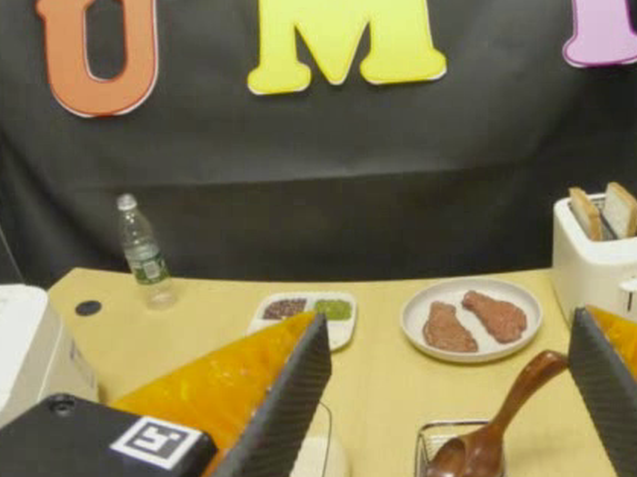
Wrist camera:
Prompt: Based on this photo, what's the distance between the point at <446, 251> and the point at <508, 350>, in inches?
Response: 13.7 inches

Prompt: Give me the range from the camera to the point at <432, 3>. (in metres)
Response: 0.741 metres

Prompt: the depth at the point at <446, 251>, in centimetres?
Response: 90.0 centimetres

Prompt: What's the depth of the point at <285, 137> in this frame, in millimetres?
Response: 871 millimetres

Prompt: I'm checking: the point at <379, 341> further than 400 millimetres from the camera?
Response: Yes

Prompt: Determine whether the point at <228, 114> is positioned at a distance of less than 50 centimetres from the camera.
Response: No

